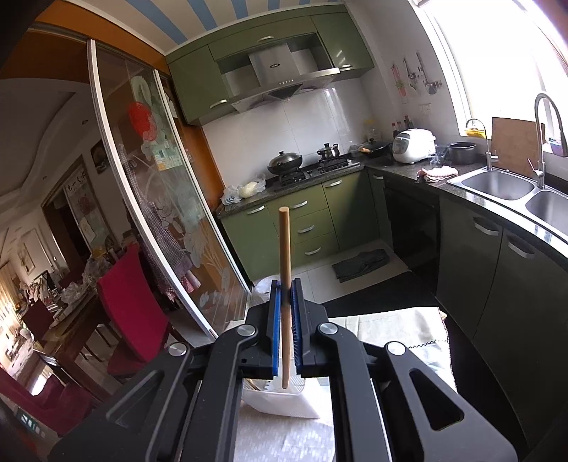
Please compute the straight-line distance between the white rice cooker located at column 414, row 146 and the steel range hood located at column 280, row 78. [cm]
121.2
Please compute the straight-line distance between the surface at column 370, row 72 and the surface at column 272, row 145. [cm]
126.0
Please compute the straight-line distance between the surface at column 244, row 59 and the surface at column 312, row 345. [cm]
223.0
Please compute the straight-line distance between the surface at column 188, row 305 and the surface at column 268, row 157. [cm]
162.4
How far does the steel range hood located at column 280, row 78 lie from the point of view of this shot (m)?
1.528
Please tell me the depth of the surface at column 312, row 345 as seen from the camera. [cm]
7.5
